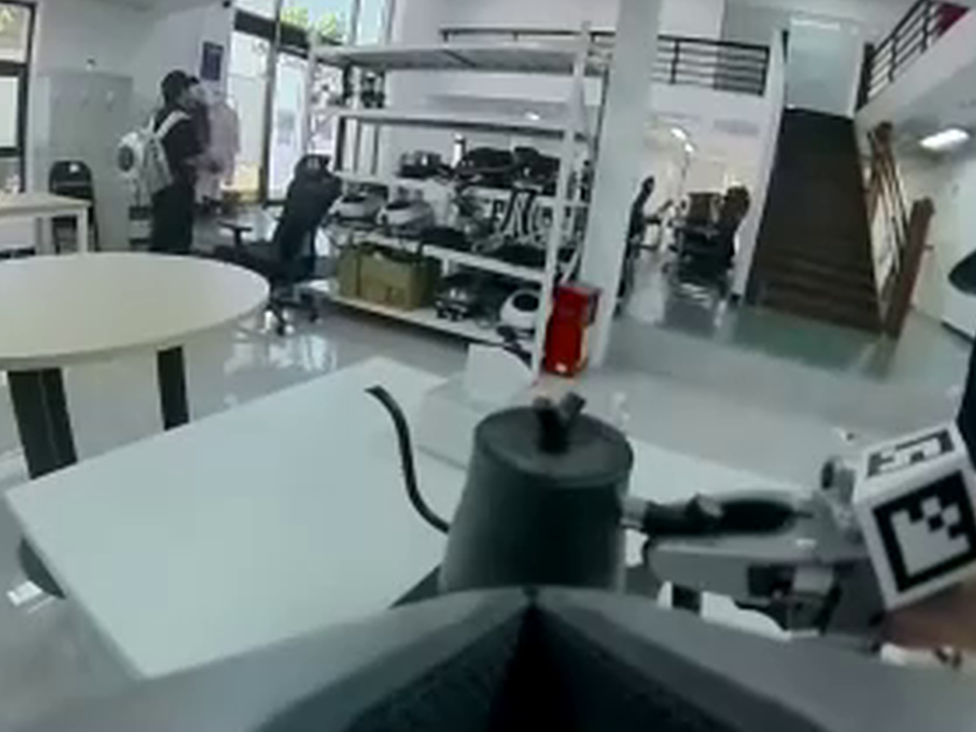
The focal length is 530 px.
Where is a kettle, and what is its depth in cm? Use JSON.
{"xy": [540, 502], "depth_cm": 28.6}
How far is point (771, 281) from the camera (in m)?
4.750
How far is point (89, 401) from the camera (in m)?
2.054
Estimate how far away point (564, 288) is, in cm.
296.6
